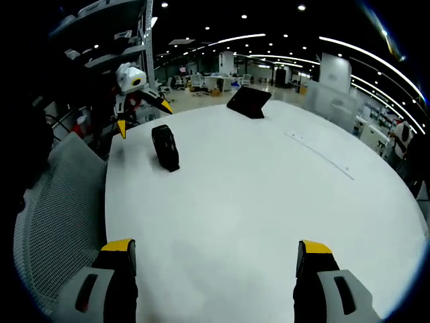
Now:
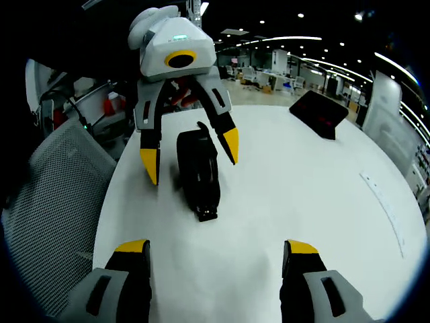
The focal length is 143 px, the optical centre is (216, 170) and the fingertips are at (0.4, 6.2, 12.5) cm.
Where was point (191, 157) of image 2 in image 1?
[160, 133]
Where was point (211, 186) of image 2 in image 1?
[174, 152]
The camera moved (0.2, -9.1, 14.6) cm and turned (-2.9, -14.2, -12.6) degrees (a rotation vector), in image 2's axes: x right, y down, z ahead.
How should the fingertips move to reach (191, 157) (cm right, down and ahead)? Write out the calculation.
Same point in image 1: (160, 133)
Lens distortion: too large to triangulate
Estimated depth ≈ 16.4 cm
Right of the camera ≈ -3.0 cm
Down from the camera ≈ -1.6 cm
From the fingertips = (right, down, depth) − fingertips = (-3.0, -1.6, 16.4) − (0.4, 6.2, 12.5) = (-3.4, -7.8, 3.9) cm
If I closed now, would that point be between the fingertips? no
